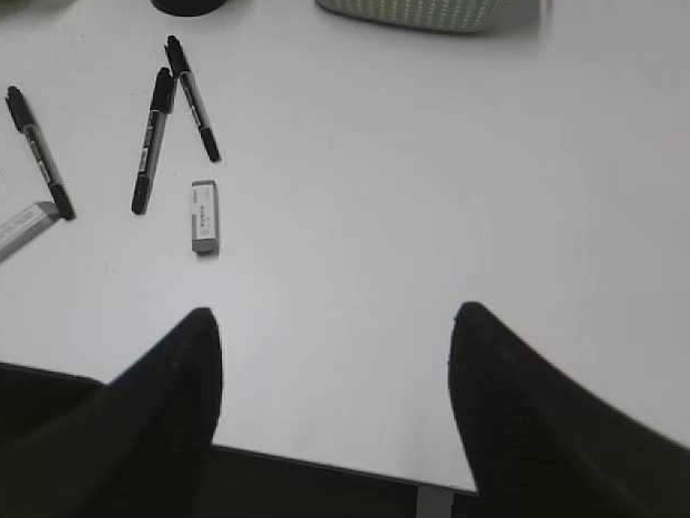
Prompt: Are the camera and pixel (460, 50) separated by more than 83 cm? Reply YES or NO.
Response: NO

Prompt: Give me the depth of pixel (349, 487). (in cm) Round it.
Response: The depth is 33 cm.

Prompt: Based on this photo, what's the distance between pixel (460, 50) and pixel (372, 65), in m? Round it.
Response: My estimate is 0.08 m.

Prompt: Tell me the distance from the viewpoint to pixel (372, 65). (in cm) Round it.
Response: Close to 45 cm.

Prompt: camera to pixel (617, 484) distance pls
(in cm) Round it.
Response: 6 cm.

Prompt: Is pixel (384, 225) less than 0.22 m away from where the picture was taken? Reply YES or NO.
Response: NO

